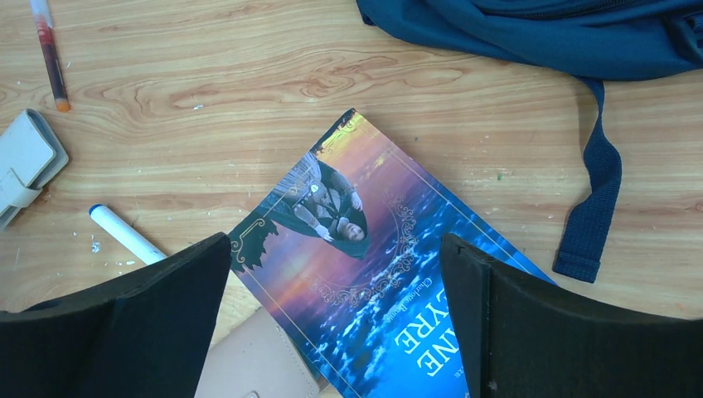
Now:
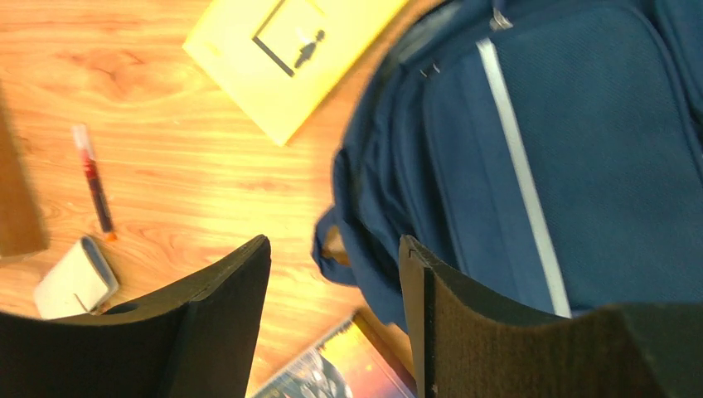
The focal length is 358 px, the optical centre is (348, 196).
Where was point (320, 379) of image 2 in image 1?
[318, 190]
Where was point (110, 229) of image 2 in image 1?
[64, 97]
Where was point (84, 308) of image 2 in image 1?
[21, 183]
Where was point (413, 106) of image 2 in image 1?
out of view
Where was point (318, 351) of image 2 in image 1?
[314, 154]
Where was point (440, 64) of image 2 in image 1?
out of view
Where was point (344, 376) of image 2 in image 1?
[349, 180]
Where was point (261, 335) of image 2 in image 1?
[242, 179]
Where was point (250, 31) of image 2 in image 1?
out of view
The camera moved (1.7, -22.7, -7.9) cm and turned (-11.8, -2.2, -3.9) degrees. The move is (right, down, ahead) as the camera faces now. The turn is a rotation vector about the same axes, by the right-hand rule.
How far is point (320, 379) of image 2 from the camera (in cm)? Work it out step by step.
Same point in image 1: (318, 190)
Lens distortion: small
Corrected for the turn = (318, 190) rotated by (11.8, 2.2, 3.9) degrees = (334, 113)
Disparity in y = 113 − 379 = -266 px
Pixels from centre = 113 − 196 = -83 px
Depth = (focal length × move down − pixels from centre × move ahead) / disparity = (358 × (-22.7) − (-83) × (-7.9)) / (-266) = (-8126.6 − 655.7) / (-266) = -8782.3 / (-266) = 33.0 cm
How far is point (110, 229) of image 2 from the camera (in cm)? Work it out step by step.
Same point in image 1: (64, 97)
Lens distortion: small
Corrected for the turn = (64, 97) rotated by (11.8, 2.2, 3.9) degrees = (72, -4)
Disparity in y = -4 − 229 = -233 px
Pixels from centre = -4 − 196 = -200 px
Depth = (focal length × move down − pixels from centre × move ahead) / disparity = (358 × (-22.7) − (-200) × (-7.9)) / (-233) = (-8126.6 − 1580) / (-233) = -9706.6 / (-233) = 41.7 cm
